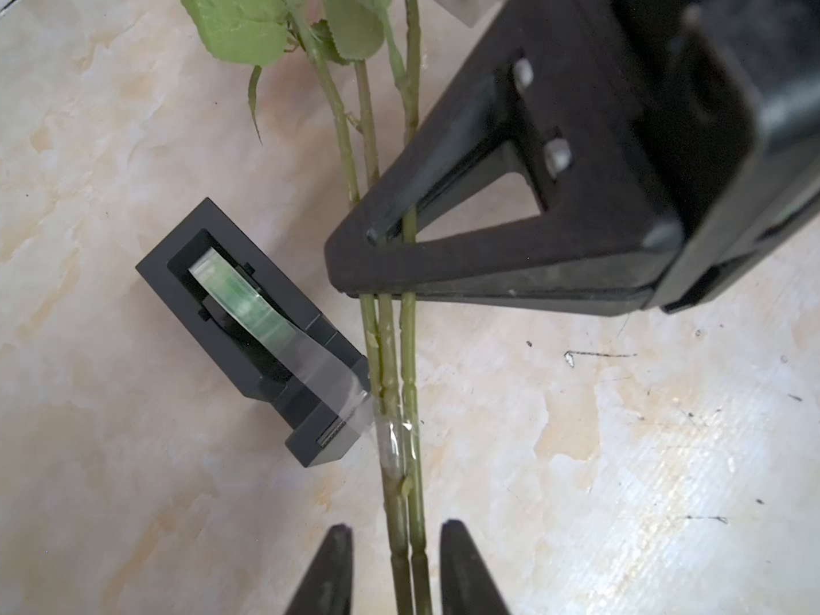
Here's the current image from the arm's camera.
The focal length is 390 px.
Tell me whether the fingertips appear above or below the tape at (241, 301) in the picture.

below

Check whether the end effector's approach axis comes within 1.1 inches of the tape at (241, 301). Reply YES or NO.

NO

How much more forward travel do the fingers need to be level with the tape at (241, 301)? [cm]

7.9

